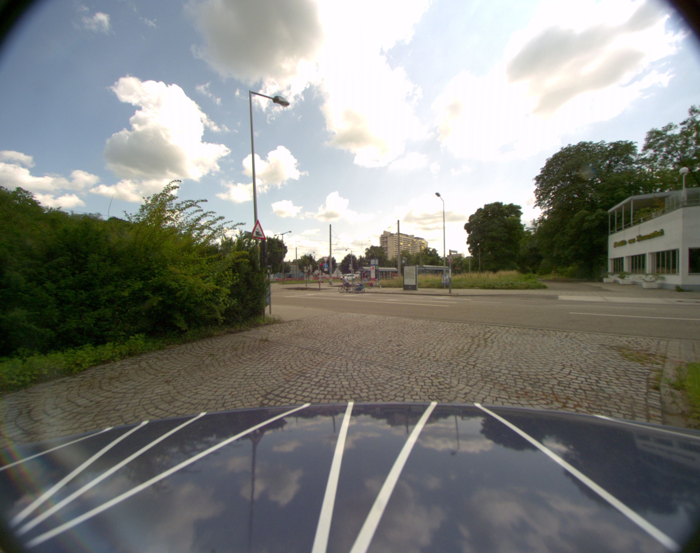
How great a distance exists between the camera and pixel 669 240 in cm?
1534

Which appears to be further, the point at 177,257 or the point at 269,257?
the point at 269,257

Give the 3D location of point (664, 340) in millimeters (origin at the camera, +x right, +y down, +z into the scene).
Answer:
(7707, 1492, 6049)

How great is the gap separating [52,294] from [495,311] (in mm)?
13183

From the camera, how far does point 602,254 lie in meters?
27.8

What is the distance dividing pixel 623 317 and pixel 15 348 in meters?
15.8

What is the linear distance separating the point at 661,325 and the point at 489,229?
58876mm

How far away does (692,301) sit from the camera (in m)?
13.0

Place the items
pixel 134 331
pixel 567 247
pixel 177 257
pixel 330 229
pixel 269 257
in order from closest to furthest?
1. pixel 134 331
2. pixel 177 257
3. pixel 567 247
4. pixel 330 229
5. pixel 269 257

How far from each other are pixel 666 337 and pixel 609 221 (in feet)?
91.0

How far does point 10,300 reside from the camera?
153 inches

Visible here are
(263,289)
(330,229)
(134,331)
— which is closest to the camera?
(134,331)

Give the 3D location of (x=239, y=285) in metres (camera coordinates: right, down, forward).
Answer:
(-3.42, 0.20, 7.49)

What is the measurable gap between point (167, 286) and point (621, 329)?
12.2 meters

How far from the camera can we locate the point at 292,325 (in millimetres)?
8426

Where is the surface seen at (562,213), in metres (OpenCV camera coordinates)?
(25.70, -7.98, 29.94)

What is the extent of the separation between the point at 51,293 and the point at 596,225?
125ft

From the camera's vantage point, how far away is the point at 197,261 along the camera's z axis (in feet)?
21.6

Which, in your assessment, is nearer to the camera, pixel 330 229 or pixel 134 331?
pixel 134 331

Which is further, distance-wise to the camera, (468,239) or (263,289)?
(468,239)

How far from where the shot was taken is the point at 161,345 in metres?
5.75

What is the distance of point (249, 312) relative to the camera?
7.73 meters

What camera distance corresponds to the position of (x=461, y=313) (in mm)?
10571
